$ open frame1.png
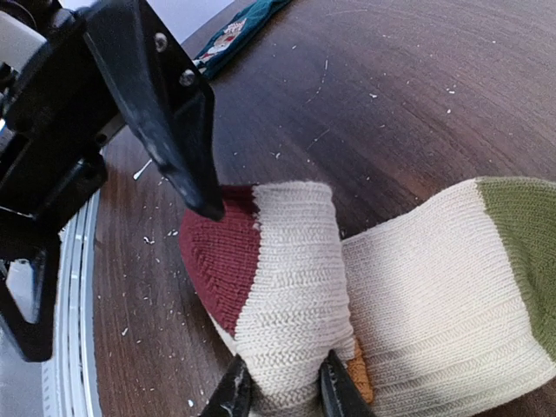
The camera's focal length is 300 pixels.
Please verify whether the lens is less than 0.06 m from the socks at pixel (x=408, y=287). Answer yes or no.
No.

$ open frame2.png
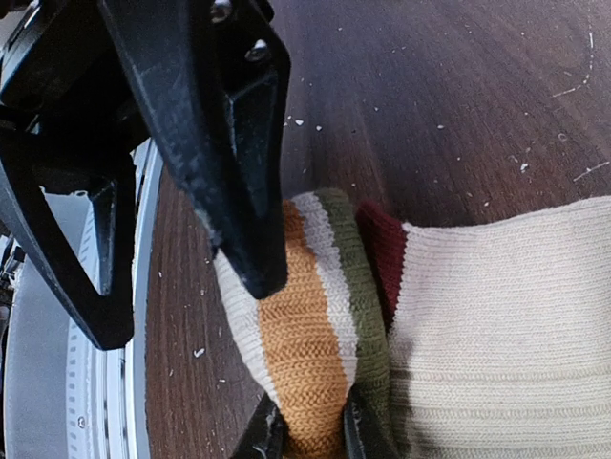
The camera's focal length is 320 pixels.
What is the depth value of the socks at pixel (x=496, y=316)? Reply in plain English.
Its depth is about 0.084 m.

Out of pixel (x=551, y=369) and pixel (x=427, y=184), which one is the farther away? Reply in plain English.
Pixel (x=427, y=184), I'd say.

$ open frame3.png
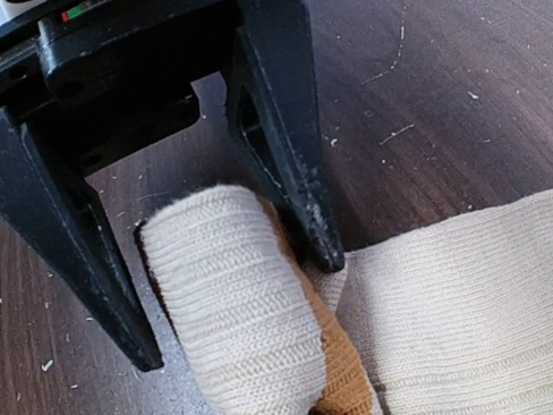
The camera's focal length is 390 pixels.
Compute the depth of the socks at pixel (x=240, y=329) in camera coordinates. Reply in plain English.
The camera is 0.080 m from the socks at pixel (x=240, y=329).

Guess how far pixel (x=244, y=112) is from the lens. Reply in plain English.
0.124 m.

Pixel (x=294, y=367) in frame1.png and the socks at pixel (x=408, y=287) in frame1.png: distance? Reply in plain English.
0.052 m

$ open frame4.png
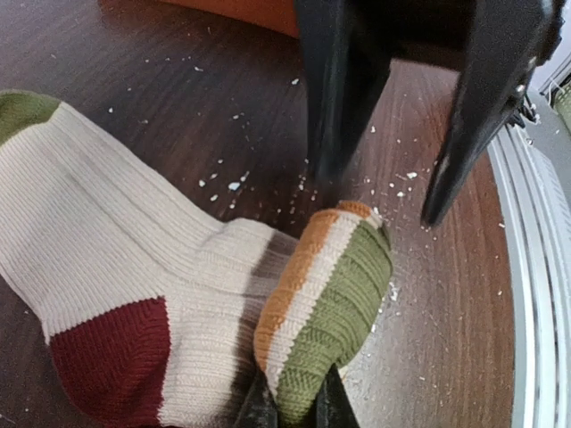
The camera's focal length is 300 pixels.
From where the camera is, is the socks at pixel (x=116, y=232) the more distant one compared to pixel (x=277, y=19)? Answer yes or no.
No.

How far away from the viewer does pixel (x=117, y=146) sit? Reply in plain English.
Its depth is about 0.123 m.

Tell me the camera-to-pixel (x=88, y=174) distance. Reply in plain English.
Roughly 0.112 m.

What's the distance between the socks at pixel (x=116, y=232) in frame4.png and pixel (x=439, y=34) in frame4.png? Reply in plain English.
The distance is about 0.152 m.

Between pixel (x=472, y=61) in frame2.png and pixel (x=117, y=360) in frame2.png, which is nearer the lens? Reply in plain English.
Should be pixel (x=472, y=61) in frame2.png.

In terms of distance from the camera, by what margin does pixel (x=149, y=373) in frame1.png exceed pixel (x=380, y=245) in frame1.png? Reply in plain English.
The gap is 0.036 m.

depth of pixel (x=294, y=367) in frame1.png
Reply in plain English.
About 0.071 m from the camera.

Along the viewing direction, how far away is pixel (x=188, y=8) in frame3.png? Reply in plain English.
Roughly 0.090 m from the viewpoint.

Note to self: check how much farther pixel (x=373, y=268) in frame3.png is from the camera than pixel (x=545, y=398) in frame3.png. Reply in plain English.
Roughly 0.043 m farther from the camera.

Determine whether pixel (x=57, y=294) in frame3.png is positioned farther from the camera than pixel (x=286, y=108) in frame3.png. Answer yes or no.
Yes.

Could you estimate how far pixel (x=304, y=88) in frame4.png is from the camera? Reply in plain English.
The depth is 0.195 m.

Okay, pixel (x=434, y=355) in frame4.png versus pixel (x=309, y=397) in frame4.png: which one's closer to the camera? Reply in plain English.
Pixel (x=309, y=397) in frame4.png, by the look of it.

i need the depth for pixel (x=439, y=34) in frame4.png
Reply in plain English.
It's 0.095 m away.

